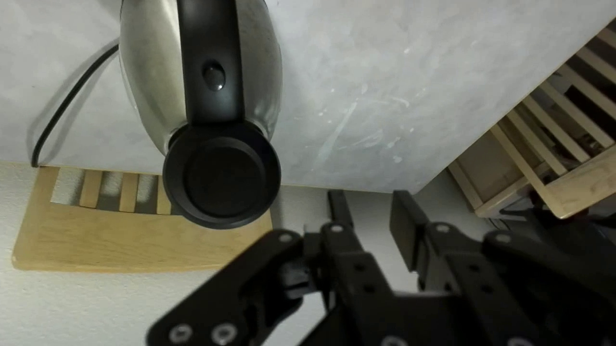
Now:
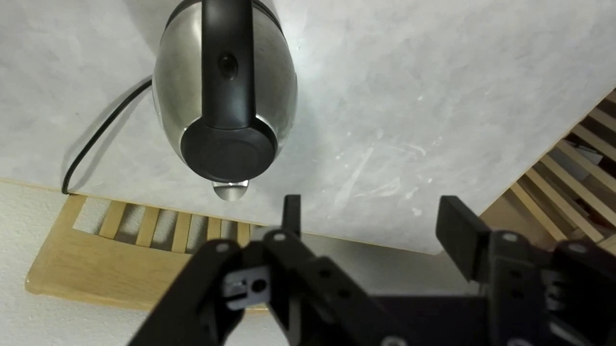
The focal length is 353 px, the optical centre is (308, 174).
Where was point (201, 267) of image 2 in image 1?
on the gripper
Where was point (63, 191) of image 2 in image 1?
[33, 165]
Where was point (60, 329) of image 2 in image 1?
[58, 299]
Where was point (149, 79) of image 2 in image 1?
[112, 46]
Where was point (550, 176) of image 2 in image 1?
[524, 110]
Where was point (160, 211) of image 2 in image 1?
[140, 174]
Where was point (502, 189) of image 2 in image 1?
[480, 133]
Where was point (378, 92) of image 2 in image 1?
[363, 47]
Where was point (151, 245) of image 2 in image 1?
[135, 209]
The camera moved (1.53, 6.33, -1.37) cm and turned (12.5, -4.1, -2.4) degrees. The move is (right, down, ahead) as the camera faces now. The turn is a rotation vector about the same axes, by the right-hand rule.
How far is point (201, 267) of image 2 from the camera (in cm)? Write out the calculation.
Match in image 1: it moves with the camera, so can't triangulate
Depth ≈ 10.4 cm
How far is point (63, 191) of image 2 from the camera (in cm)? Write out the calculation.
Match in image 1: (33, 165)
Lens distortion: small
Without the rotation = (33, 165) rotated by (-12.5, 4.1, 2.4) degrees = (67, 231)
Parallax in y = 231 − 191 = 40 px
Pixels from centre = 231 − 174 = 57 px
Depth = (focal length × move down − pixels from centre × move ahead) / parallax = (353 × 6.33 − 57 × (-1.37)) / 40 = (2234.49 − (-78.09)) / 40 = 2312.58 / 40 = 57.8 cm
